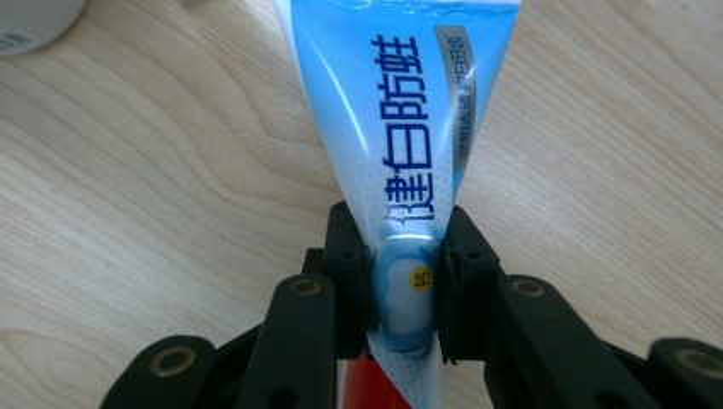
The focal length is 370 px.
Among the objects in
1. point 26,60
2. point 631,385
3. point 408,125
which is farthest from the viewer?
point 26,60

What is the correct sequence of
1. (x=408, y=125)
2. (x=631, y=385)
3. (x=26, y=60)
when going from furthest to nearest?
(x=26, y=60) > (x=408, y=125) > (x=631, y=385)

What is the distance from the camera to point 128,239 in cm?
13.5

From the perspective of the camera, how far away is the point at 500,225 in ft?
0.451

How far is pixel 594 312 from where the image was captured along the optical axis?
14.2cm

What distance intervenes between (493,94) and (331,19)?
3.10 inches

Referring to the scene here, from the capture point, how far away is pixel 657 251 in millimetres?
139

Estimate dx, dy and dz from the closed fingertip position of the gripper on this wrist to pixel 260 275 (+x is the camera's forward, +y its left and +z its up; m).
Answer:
(0.025, 0.046, -0.020)

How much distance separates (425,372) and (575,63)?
11.7 cm

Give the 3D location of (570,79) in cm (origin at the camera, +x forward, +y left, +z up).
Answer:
(13.2, -7.5, 4.5)

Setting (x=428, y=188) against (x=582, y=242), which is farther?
(x=582, y=242)

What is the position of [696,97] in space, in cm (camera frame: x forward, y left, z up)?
(13.3, -12.1, 3.8)

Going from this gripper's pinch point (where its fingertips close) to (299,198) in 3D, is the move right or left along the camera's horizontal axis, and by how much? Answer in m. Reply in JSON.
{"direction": "left", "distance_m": 0.031}

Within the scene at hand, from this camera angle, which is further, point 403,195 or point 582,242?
point 582,242

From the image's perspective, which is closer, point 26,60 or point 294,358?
point 294,358

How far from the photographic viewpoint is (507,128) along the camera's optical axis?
13.3 centimetres

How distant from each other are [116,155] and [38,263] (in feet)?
0.164

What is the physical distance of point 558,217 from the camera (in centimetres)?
13.8

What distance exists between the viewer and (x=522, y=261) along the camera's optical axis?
13.9 cm

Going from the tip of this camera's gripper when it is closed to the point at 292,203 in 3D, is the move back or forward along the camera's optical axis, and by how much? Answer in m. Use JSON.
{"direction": "forward", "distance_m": 0.023}

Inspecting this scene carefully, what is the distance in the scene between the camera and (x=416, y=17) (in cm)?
7.6

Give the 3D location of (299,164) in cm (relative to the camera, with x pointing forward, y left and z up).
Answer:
(13.4, 2.2, 1.4)

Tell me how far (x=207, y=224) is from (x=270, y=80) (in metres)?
0.056

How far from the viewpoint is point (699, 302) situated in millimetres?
142

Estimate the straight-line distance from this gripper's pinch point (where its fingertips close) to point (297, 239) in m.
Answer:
0.041

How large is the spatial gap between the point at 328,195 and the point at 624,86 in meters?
0.114
